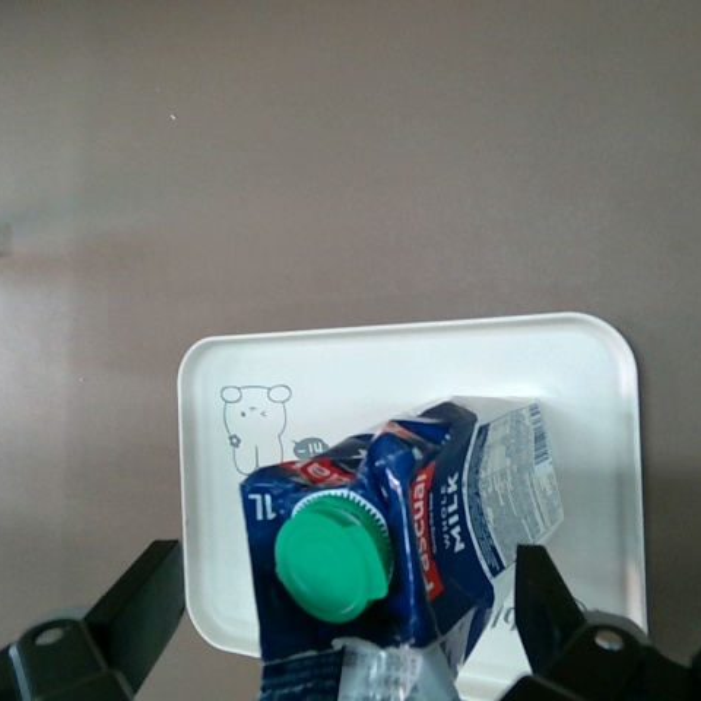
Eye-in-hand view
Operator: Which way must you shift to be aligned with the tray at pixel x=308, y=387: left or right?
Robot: left
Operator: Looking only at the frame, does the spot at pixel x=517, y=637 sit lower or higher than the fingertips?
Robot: lower
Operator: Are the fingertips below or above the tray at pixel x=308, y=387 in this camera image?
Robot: below
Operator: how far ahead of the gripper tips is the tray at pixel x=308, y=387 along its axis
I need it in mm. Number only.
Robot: 216
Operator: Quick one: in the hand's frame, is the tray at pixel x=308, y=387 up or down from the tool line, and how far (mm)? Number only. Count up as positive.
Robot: 12
